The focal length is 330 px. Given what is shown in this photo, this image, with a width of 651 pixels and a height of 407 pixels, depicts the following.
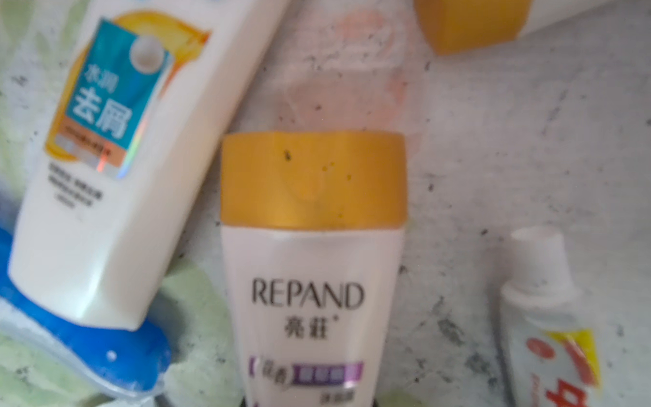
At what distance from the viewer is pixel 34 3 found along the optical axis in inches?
3.41

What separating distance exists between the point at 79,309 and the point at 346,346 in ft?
0.199

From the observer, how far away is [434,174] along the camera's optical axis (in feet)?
0.313

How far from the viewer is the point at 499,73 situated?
9.3 cm

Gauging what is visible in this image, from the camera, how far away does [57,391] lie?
0.321ft

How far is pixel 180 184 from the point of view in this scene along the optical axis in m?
0.073

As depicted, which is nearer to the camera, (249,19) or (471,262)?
(249,19)

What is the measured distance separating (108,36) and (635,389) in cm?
16.7

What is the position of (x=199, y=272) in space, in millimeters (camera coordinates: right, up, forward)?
(-39, -20, 96)

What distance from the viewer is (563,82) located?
0.310ft

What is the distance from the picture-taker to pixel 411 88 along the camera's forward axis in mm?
93

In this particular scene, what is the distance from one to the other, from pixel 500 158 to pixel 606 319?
0.056m

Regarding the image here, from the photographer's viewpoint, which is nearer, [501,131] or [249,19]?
[249,19]

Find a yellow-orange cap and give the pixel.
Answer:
(314, 182)

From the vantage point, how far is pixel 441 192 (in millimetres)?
96

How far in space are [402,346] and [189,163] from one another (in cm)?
7.8

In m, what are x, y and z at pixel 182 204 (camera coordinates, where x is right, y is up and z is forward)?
(-0.034, 0.000, 0.075)
